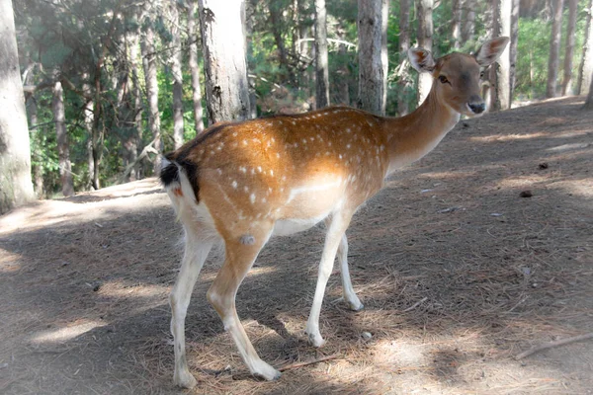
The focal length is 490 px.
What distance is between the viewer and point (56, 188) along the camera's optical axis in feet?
105

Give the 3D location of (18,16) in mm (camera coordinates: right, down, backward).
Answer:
(-7397, -4822, -13078)

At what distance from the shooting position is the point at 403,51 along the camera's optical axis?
16812mm

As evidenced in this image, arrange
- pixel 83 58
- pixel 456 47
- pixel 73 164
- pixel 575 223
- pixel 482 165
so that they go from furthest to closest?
pixel 73 164 > pixel 456 47 > pixel 83 58 > pixel 482 165 > pixel 575 223

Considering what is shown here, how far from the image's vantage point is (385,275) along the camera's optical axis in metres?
4.87

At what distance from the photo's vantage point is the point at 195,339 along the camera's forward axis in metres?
4.16

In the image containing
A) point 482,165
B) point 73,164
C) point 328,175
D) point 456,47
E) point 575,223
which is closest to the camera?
point 328,175

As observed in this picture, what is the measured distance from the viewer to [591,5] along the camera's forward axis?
1420 centimetres

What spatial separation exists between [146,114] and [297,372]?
80.2 feet

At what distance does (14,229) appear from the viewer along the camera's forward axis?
7867 millimetres

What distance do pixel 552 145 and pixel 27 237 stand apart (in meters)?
8.49

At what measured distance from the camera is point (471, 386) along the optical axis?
3.12 m

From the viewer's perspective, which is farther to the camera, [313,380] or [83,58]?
[83,58]

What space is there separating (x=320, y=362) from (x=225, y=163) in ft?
5.38

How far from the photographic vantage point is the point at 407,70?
1656 cm

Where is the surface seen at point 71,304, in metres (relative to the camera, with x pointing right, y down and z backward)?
(-2.31, 1.10, -5.06)

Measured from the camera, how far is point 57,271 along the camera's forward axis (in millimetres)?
6008

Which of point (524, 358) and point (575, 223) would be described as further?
point (575, 223)

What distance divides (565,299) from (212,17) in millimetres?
4472

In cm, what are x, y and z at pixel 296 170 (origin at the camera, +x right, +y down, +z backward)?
(0, -21, -379)

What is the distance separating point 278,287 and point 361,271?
34.4 inches

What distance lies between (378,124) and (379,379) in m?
2.24

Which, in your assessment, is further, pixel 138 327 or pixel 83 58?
pixel 83 58
